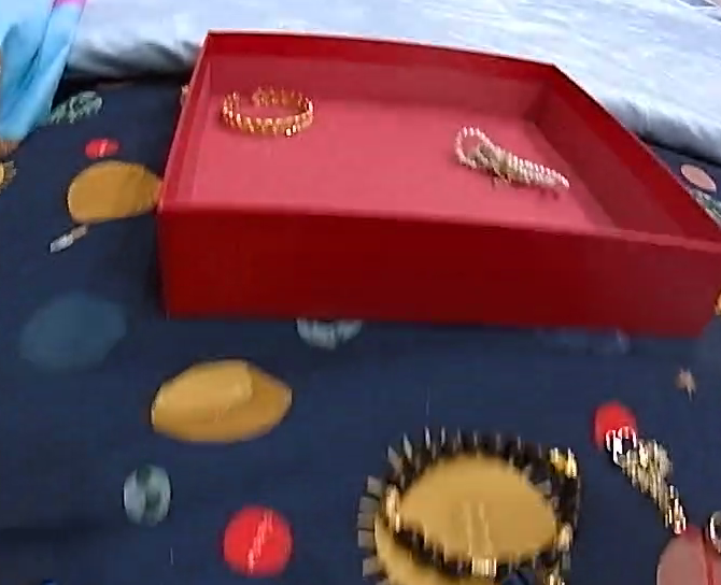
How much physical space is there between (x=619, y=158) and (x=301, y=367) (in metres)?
0.237

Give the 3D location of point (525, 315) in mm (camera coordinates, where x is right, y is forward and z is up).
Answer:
(67, 263, -8)

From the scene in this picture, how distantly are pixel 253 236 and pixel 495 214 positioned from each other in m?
0.162

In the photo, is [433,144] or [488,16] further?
[488,16]

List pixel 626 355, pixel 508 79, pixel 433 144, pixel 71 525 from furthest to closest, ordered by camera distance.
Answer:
pixel 508 79 → pixel 433 144 → pixel 626 355 → pixel 71 525

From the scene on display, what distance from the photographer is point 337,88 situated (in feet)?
1.417

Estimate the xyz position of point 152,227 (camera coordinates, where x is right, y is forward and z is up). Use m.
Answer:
(-0.094, 0.293, 0.032)

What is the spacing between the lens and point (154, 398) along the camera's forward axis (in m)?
0.211

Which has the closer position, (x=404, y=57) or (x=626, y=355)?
(x=626, y=355)

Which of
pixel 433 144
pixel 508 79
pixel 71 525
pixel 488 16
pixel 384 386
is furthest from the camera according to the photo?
pixel 488 16

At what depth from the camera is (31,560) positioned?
15.4 cm

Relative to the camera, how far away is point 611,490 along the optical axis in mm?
210

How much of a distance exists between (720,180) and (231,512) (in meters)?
0.466

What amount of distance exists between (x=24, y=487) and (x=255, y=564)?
2.91 inches

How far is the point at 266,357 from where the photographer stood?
9.30 inches

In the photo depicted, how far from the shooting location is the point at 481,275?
24.7 cm

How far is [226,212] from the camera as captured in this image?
0.719 feet

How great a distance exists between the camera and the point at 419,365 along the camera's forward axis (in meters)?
0.242

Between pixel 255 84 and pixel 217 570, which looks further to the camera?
pixel 255 84

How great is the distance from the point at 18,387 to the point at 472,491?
6.23 inches

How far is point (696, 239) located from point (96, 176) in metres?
0.301

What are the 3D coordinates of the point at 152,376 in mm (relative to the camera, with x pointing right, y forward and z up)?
(-72, 220, -28)

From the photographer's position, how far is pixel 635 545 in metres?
0.194
